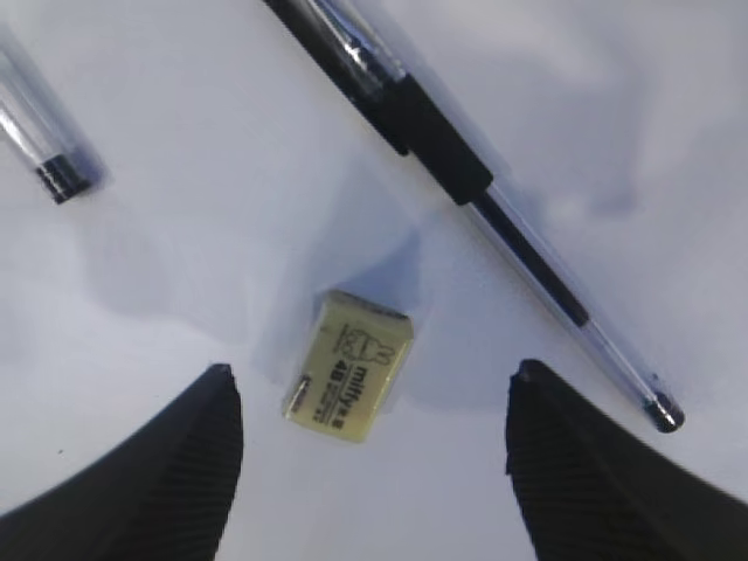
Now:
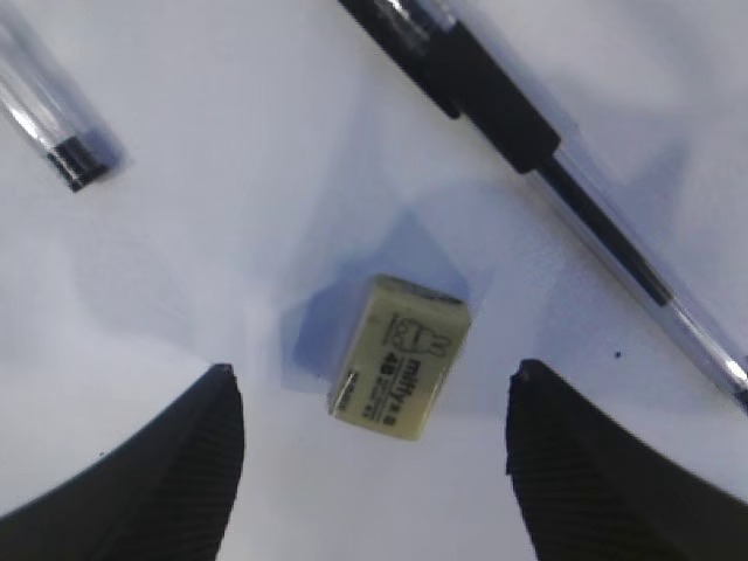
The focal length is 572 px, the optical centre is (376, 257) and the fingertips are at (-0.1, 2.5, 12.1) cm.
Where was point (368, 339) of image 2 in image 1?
[320, 347]
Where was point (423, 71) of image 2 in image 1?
[378, 115]
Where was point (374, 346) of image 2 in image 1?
[326, 354]
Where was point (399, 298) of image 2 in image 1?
[349, 311]
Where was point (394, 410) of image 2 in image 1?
[342, 414]
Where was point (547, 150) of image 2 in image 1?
[482, 186]
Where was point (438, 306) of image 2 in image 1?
[385, 320]
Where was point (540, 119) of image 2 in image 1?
[476, 160]
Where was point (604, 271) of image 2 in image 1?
[531, 295]
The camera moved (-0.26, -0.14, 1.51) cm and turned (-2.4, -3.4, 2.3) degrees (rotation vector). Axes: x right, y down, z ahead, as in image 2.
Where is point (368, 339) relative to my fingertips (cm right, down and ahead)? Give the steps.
In image 1: (320, 347)
Lens distortion: small
With the camera's turn undone = (320, 347) rotated by (2.4, 3.4, -2.3) degrees = (357, 324)
Disparity in y = 324 − 339 = -15 px
Pixels from centre = 324 − 257 = 67 px
Depth = (focal length × move down − pixels from centre × move ahead) ÷ disparity = (572 × (-0.14) − 67 × 1.51) ÷ (-15) = (-80.08 − 101.17) ÷ (-15) = -181.25 ÷ (-15) = 12.1 cm
Right of the camera = (x − centre x) × depth ÷ focal length = (368 − 376) × 12.1 ÷ 572 = -0.2 cm
Down from the camera = (y − centre y) × depth ÷ focal length = (339 − 257) × 12.1 ÷ 572 = 1.7 cm
From the fingertips = (right, down, depth) − fingertips = (-0.2, 1.7, 12.1) − (-0.1, 2.5, 12.1) = (-0.1, -0.8, 0.0) cm
Would the fingertips close on that exact spot? yes
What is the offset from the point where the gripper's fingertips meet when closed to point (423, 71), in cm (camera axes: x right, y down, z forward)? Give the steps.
In image 1: (378, 115)
Lens distortion: small
With the camera's turn undone = (378, 115) rotated by (2.4, 3.4, -2.3) degrees = (406, 88)
Disparity in x = 406 − 423 = -17 px
Pixels from centre = 406 − 376 = 30 px
Depth = (focal length × move right − pixels from centre × move ahead) ÷ disparity = (572 × (-0.26) − 30 × 1.51) ÷ (-17) = (-148.72 − 45.3) ÷ (-17) = -194.02 ÷ (-17) = 11.4 cm
Right of the camera = (x − centre x) × depth ÷ focal length = (423 − 376) × 11.4 ÷ 572 = 0.9 cm
Down from the camera = (y − centre y) × depth ÷ focal length = (71 − 257) × 11.4 ÷ 572 = -3.7 cm
From the fingertips = (right, down, depth) − fingertips = (0.9, -3.7, 11.4) − (-0.1, 2.5, 12.1) = (1.0, -6.2, -0.7) cm
Would the fingertips close on that exact spot? no
